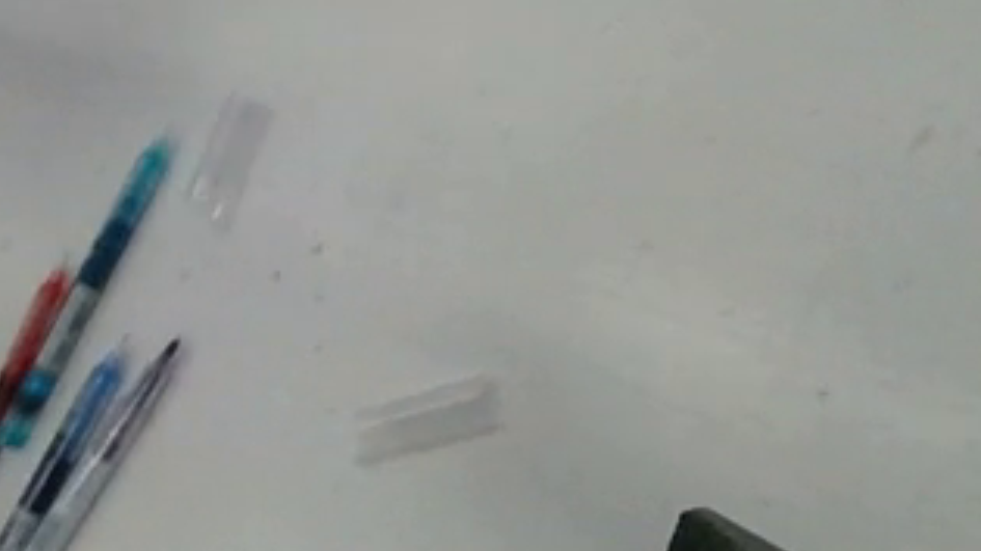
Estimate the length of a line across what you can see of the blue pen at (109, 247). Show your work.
Real size ≈ 11.7 cm
Opposite edges: (7, 446), (165, 139)
Size in the image = √((165 - 7)² + (446 - 139)²) = 345 px
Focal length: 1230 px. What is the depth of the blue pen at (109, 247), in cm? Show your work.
Distance from the camera = focal length × real size / size in the image = 1230 × 11.7 / 345 = 41.7 cm
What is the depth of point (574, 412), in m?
0.323
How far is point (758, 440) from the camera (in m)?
0.297
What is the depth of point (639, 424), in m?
0.313
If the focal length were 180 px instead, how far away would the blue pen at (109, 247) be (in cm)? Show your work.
Distance from the camera = focal length × real size / size in the image = 180 × 11.7 / 345 = 6.1 cm
